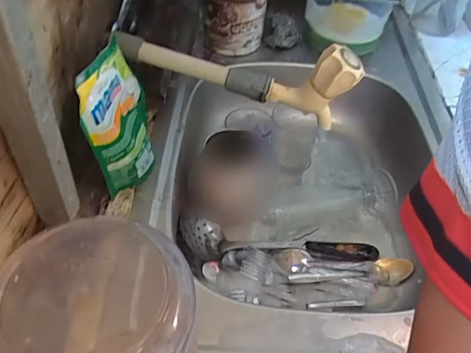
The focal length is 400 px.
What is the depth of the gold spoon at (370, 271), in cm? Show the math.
Opposite edges: (291, 273), (412, 273)
Actual size parallel to the image plane ≈ 17.1 cm
Size in the image = 412 - 291 = 121 px
Distance from the camera = focal length · actual size / size in the image = 400 · 17.1 / 121 = 56.5 cm
